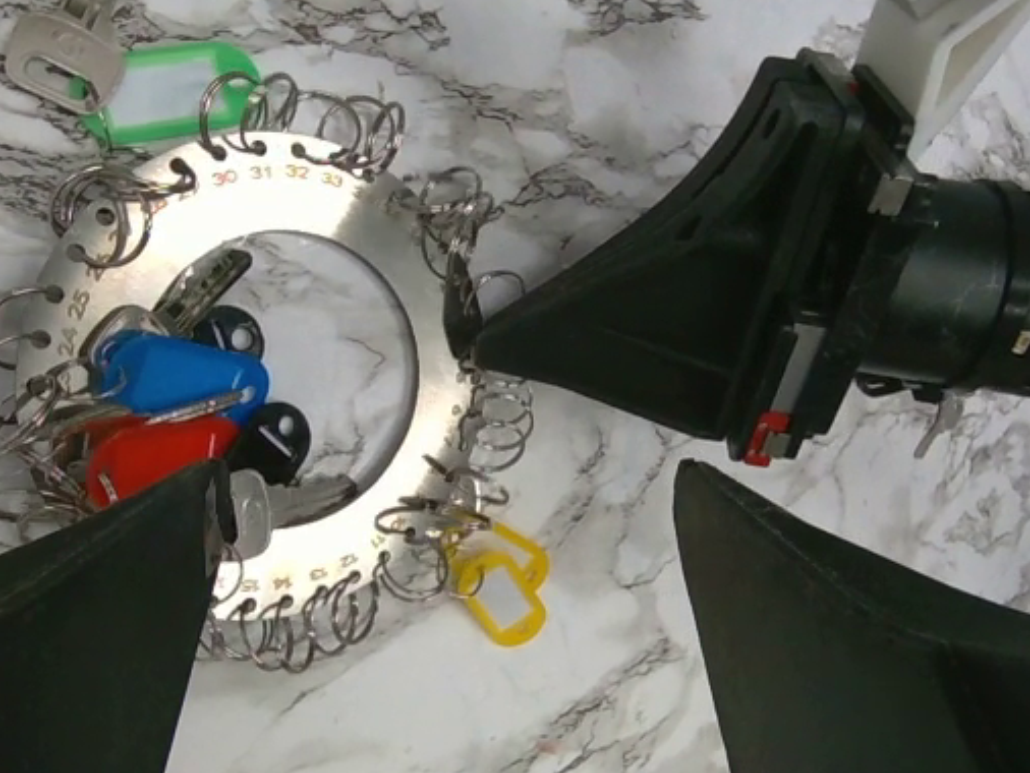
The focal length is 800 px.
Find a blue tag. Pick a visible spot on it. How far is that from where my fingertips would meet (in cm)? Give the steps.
Where the fingertips would meet: at (447, 478), depth ≈ 14.9 cm
Blue tag: at (153, 373), depth ≈ 20.0 cm
Forward = object depth − fingertip depth = 20.0 − 14.9 = 5.1 cm
Right of the fingertips ≈ -7.6 cm
Down from the fingertips ≈ -2.0 cm
Distance = √(forward² + right² + down²) = √(5.1² + (-7.6)² + (-2.0)²) = 9.4 cm
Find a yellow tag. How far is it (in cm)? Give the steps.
Pixel: (497, 592)
Opposite edges: (473, 611), (525, 580)
Size in the image = √((525 − 473)² + (611 − 580)²) = 61 px
Actual size ≈ 2.3 cm
Depth = focal length × actual size / size in the image = 800 × 2.3 / 61 = 30.2 cm
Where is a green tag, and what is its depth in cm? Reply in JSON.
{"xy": [153, 108], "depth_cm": 20.8}
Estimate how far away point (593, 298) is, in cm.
22.9
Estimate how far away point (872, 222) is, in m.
0.18
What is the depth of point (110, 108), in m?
0.20
